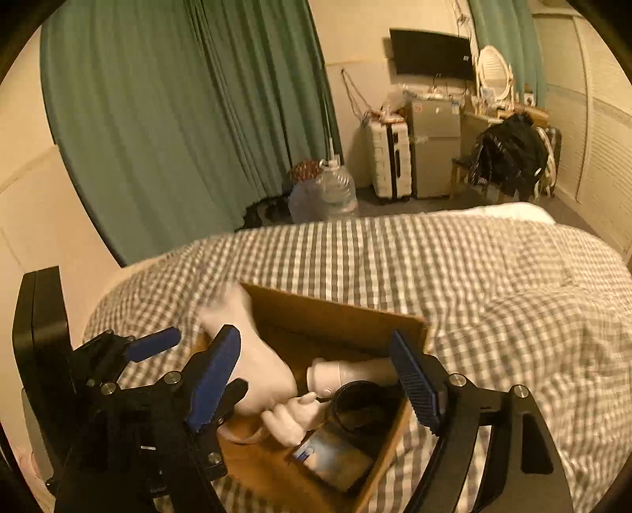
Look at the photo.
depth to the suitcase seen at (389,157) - 1572 mm
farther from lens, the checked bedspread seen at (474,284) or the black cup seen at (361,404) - the checked bedspread
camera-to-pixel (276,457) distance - 222 mm
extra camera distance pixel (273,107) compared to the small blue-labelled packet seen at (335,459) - 1590 mm
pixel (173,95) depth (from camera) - 1049 mm
